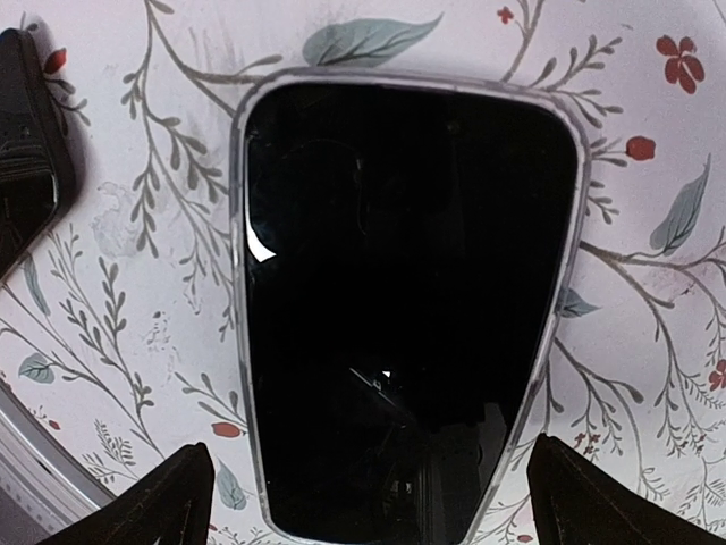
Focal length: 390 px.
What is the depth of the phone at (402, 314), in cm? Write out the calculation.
Physical span ≈ 6.9 cm
Endpoints: (248, 314), (547, 314)
Span in pixels = 547 − 248 = 299 px
Depth = focal length × physical span / span in pixels = 390 × 6.9 / 299 = 9.0 cm
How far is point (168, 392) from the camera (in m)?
0.11
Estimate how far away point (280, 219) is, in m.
0.08
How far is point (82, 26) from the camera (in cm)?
7.8
